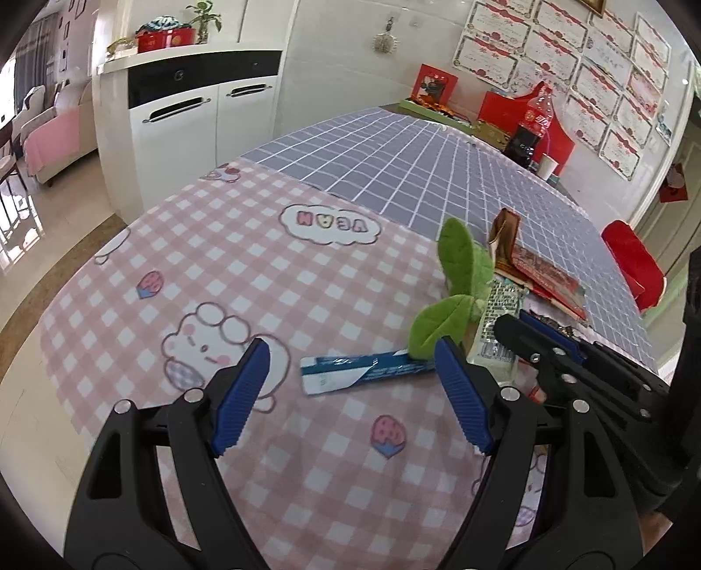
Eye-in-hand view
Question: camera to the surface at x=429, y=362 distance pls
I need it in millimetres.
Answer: 165mm

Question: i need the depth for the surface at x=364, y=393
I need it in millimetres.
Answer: 151mm

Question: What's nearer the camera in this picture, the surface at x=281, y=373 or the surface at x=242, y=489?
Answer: the surface at x=242, y=489

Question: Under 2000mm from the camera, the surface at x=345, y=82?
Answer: yes

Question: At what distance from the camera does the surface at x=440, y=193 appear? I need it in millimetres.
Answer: 371mm

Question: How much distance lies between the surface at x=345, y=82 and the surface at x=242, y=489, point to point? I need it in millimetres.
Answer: 1456mm

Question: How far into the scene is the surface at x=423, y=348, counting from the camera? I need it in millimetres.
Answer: 163mm

